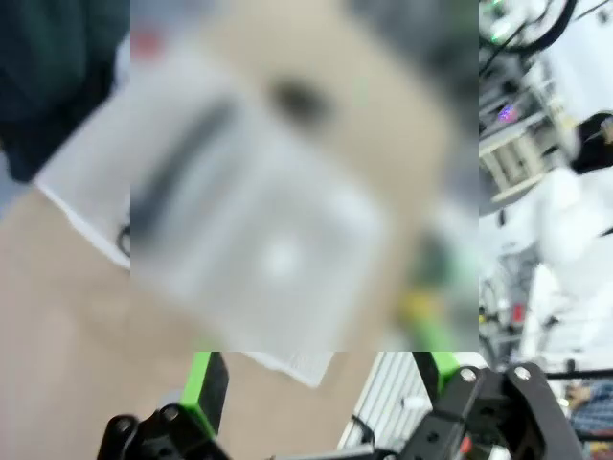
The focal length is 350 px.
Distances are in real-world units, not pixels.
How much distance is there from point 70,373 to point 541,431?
45.9 centimetres

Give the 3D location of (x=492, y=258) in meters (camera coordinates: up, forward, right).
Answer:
(-0.060, 0.813, 0.477)

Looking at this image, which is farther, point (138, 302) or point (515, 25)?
point (515, 25)

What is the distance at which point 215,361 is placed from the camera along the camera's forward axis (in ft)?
0.420

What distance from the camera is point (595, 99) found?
6.838ft

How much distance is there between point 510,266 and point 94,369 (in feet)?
4.018

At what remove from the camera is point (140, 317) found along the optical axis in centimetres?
40.1

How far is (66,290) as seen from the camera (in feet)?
1.175

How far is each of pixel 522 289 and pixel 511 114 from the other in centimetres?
164.5

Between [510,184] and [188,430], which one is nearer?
[188,430]

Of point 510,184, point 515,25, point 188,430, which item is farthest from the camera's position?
point 510,184

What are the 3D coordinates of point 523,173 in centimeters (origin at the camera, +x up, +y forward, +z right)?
(48.4, 236.2, 170.1)

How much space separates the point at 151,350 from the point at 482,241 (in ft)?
2.488

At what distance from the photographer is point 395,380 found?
73.6 centimetres

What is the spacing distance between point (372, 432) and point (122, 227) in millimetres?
635

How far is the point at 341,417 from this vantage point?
50.6cm

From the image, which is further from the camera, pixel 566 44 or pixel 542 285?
pixel 566 44

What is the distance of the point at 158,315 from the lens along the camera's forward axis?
0.414m

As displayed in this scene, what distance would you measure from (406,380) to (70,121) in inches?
35.20

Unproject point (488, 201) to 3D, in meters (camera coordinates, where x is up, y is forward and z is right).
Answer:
(0.258, 2.438, 1.396)

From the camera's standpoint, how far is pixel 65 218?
37.6 cm

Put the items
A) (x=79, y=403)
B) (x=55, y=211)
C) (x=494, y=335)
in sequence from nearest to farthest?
1. (x=79, y=403)
2. (x=55, y=211)
3. (x=494, y=335)

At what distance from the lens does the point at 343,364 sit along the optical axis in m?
0.532
